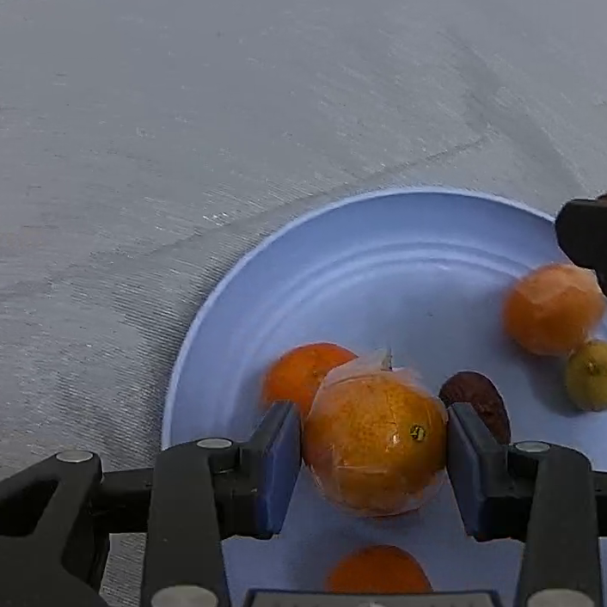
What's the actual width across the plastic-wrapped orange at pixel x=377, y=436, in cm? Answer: Maybe 3.7 centimeters.
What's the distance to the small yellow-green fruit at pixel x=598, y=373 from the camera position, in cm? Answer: Looks like 22.5 centimeters.
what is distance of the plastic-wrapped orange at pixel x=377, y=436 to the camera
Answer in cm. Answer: 13.9 centimeters or so.
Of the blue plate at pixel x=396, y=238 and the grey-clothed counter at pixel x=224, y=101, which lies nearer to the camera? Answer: The blue plate is closer to the camera.
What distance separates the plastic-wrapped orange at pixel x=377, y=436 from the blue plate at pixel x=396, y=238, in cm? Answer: They're about 12.1 centimeters apart.
